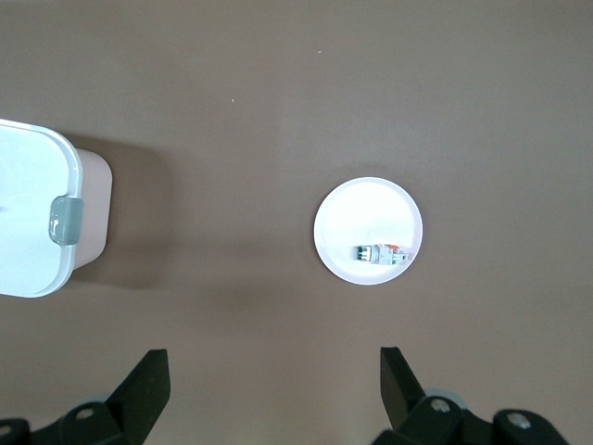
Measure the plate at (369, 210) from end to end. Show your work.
True span ≈ 18.4 cm
Edge pixels: (314, 230), (422, 230)
Apparent span = 422 - 314 = 108 px
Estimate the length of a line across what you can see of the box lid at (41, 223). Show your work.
True span ≈ 22.9 cm
Edge pixels: (41, 127), (41, 295)
Apparent span = 295 - 127 = 168 px
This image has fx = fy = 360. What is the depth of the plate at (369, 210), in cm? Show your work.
Depth = focal length * true span / apparent span = 360 * 18.4 / 108 = 61.3 cm
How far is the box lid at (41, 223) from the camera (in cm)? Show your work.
Depth = focal length * true span / apparent span = 360 * 22.9 / 168 = 49.1 cm
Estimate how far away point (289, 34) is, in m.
0.595
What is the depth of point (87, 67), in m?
0.608
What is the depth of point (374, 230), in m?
0.620
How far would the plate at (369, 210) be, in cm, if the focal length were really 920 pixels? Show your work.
Depth = focal length * true span / apparent span = 920 * 18.4 / 108 = 156.7 cm
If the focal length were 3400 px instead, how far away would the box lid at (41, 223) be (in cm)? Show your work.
Depth = focal length * true span / apparent span = 3400 * 22.9 / 168 = 463.5 cm
